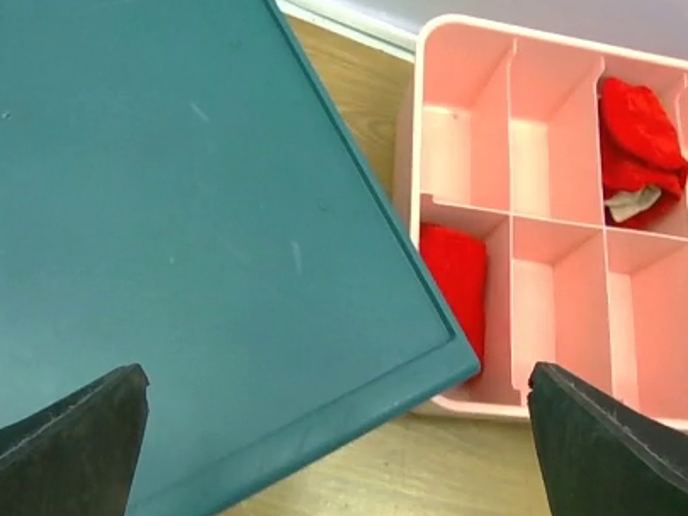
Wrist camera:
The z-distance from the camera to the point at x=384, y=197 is 10 inches.
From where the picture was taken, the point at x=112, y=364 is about 9 inches away.
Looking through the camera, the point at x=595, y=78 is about 17 inches away.
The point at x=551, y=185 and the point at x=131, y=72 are 11 inches apart.
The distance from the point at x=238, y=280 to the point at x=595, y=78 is 12 inches.
